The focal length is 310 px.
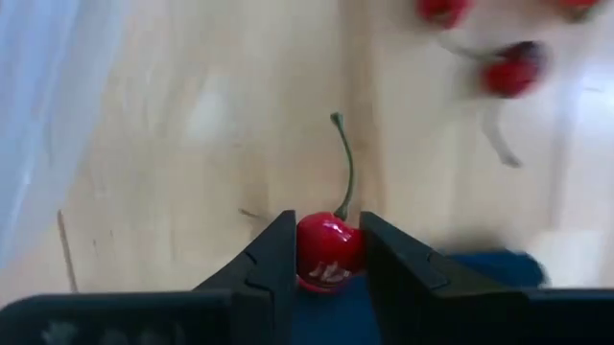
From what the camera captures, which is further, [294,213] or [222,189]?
[222,189]

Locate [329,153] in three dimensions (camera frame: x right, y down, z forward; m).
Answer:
(0.011, -0.008, 0.139)

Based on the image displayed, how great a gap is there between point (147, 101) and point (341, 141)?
0.08 metres

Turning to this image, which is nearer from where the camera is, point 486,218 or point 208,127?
point 208,127

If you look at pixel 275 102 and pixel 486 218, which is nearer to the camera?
pixel 275 102

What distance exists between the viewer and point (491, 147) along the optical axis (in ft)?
0.49

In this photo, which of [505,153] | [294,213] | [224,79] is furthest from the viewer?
[505,153]

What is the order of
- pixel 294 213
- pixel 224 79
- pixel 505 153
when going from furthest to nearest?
pixel 505 153 → pixel 224 79 → pixel 294 213

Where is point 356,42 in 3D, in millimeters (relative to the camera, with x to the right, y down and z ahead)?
(21, -54, 131)

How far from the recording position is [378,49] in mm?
133

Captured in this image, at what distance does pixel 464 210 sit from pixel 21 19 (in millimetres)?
201

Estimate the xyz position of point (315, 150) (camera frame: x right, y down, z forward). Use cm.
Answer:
(0.4, -0.9, 13.8)

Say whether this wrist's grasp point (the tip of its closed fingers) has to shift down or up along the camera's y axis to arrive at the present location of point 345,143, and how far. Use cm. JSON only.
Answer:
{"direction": "up", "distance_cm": 3.1}

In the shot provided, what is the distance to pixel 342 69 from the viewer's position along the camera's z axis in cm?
13.3

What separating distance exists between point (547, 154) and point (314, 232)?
134 mm

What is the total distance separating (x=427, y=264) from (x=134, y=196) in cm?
11.8

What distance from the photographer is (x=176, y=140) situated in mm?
130

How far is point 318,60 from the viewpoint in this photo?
0.13 meters

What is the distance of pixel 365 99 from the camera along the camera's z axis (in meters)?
0.14

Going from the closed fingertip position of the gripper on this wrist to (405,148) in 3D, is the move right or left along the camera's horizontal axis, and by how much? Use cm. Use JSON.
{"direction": "right", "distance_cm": 3.5}

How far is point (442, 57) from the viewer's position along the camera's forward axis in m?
0.14

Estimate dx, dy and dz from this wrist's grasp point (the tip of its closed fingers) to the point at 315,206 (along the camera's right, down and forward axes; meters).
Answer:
(-0.006, -0.002, 0.034)

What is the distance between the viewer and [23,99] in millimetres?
119

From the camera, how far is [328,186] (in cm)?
14.2

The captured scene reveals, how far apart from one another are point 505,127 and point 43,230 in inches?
8.28

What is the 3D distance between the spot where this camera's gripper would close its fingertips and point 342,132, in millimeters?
46

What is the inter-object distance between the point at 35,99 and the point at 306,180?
0.366 ft
